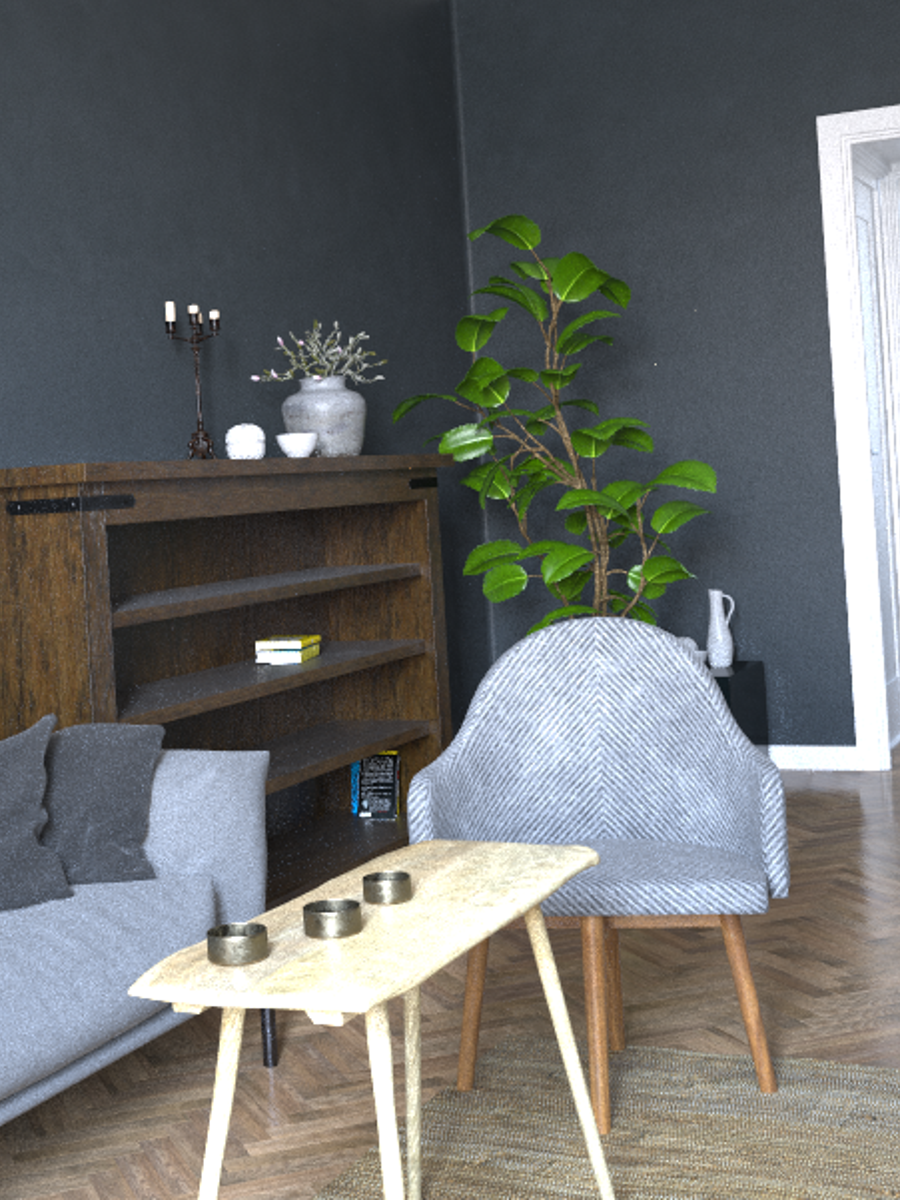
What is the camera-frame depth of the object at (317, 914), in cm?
217.9
